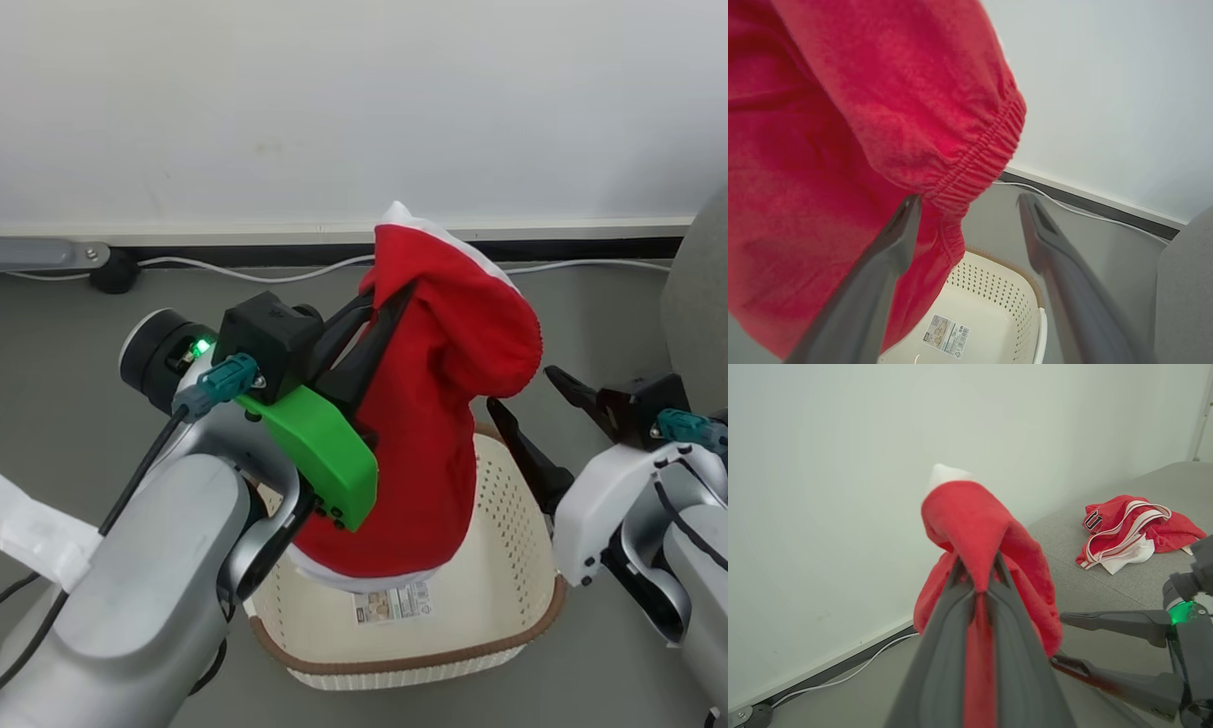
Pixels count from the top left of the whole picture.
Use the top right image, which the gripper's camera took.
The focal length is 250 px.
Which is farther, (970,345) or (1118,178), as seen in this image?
(1118,178)

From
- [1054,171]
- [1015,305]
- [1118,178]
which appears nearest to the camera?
[1015,305]

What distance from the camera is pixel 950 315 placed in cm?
46.4

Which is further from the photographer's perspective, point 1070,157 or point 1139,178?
point 1070,157

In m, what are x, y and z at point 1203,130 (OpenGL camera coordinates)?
(0.386, 0.085, -0.414)

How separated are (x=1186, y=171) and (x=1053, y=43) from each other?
34.2 centimetres

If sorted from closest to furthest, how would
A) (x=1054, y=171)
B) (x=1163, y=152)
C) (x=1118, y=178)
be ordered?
(x=1163, y=152)
(x=1118, y=178)
(x=1054, y=171)

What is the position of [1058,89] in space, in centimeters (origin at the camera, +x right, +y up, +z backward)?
(18.1, 18.8, -51.5)

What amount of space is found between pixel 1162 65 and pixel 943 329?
0.575m

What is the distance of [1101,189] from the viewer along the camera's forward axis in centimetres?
58.4

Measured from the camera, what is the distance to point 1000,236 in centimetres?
58.7

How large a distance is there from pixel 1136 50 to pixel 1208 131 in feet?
0.587

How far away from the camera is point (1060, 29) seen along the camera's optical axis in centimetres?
45.3

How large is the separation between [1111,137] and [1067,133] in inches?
3.44

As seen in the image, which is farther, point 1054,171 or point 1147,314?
point 1054,171

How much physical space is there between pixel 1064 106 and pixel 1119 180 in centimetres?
20.1

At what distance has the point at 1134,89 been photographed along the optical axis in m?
0.441

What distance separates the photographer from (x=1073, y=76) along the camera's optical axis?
48.5 centimetres

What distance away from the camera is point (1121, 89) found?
451mm

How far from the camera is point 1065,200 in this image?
655 millimetres

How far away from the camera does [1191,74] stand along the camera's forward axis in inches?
15.13

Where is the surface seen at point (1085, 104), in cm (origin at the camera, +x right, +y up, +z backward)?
(22.8, 15.4, -50.1)

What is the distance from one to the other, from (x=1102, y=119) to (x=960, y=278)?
40.6 centimetres
